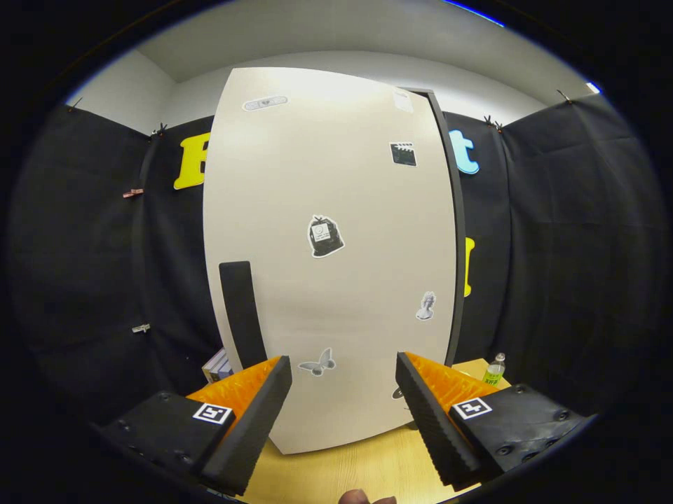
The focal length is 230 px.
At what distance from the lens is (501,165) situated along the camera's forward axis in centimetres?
85.4

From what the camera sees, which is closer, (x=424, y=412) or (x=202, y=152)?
(x=424, y=412)

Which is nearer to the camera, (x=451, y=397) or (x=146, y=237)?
(x=451, y=397)

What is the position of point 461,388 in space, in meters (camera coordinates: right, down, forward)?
(0.063, 0.078, 0.083)

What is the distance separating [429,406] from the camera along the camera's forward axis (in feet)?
0.250

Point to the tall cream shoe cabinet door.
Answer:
(328, 280)

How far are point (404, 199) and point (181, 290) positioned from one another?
89.1 cm

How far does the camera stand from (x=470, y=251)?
0.874m

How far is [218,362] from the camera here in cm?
49.2

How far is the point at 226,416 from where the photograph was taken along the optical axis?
62 millimetres

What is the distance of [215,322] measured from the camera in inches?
30.59

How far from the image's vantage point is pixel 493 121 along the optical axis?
2.742 ft

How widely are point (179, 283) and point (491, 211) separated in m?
1.392

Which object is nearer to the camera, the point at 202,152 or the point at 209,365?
the point at 209,365

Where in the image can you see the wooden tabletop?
(350, 469)

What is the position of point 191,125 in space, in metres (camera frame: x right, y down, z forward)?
(-0.678, -0.684, 0.745)

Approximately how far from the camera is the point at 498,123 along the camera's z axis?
0.828 meters

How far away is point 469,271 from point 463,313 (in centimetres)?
22.3

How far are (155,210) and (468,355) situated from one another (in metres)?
1.668
